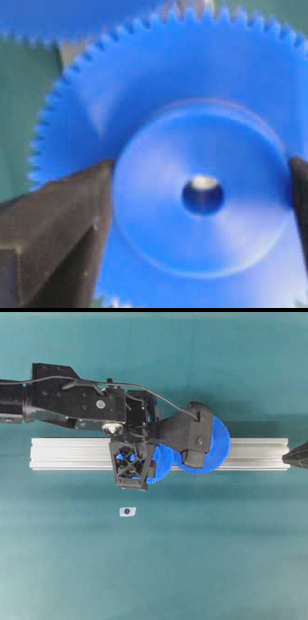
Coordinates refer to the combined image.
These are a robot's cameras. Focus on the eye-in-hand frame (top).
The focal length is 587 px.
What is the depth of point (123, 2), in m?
0.198
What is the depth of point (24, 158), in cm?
27.8
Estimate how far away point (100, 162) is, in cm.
15.8
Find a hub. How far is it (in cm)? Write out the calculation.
Location: (204, 196)
Opposite edges: (113, 188), (289, 188)
Span in pixels = 289 - 113 = 176 px
Real span ≈ 4.6 cm
Distance = focal length × real span / span in pixels = 587 × 4.6 / 176 = 15.3 cm
